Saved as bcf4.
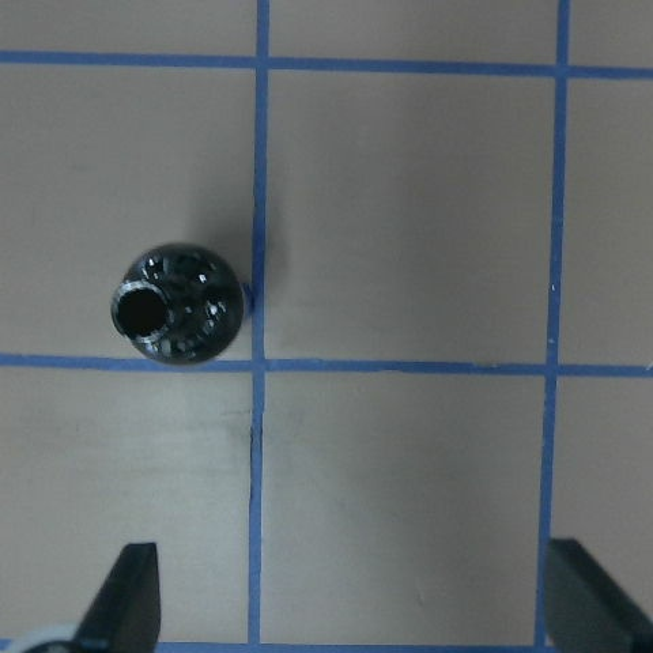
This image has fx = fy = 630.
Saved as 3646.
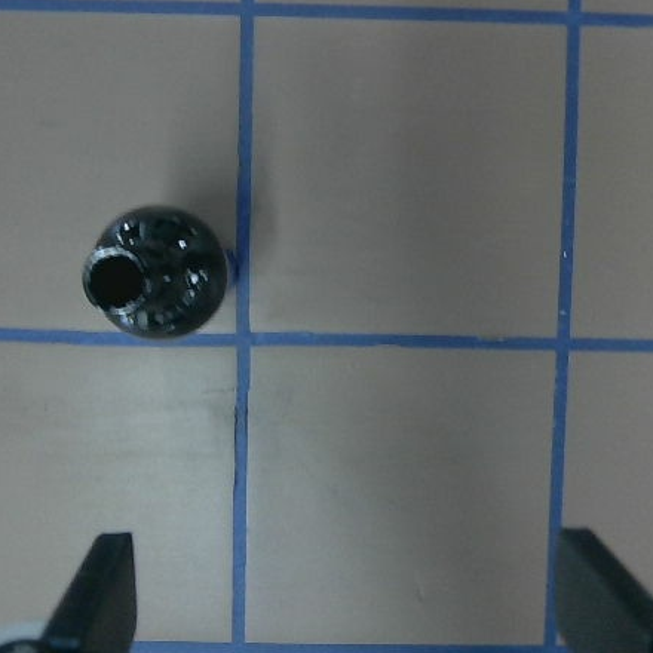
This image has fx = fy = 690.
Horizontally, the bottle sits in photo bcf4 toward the left.
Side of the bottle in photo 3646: left.
